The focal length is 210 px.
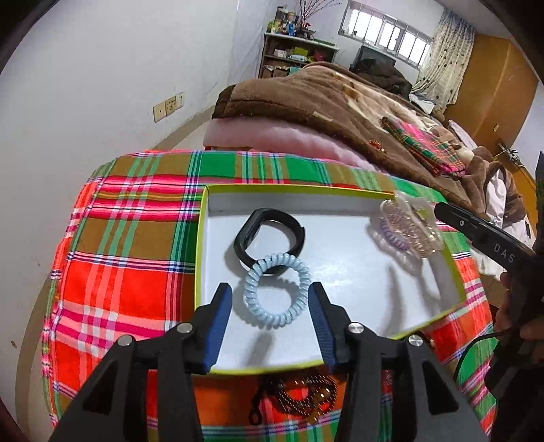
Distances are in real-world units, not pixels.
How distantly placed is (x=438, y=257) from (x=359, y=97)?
71.3cm

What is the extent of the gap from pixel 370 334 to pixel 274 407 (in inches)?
4.09

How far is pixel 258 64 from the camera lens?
1.596 meters

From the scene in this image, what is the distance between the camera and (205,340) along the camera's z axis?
73mm

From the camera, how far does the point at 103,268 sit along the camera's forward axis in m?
0.146

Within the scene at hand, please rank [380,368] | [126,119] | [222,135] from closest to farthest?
[380,368]
[222,135]
[126,119]

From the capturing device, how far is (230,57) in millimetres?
1111

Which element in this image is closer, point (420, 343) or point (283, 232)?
point (420, 343)

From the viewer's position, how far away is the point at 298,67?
1.604 metres

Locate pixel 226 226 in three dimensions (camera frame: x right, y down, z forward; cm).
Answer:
(-4.0, -0.7, 19.5)

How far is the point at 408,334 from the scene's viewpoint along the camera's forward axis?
12.6cm

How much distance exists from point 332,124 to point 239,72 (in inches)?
62.27

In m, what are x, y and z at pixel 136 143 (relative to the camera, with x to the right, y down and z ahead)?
(-0.617, -0.424, 0.771)

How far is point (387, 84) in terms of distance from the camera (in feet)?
4.677

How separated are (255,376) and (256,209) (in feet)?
0.461

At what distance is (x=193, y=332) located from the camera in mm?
74

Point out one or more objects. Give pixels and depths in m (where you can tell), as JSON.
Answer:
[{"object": "black band", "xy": [242, 240]}, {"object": "plaid cloth", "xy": [129, 258], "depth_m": 0.158}, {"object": "light blue coil hair tie", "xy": [272, 320]}, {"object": "dark beaded chain", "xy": [299, 391]}]

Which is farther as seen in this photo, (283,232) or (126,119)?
(126,119)
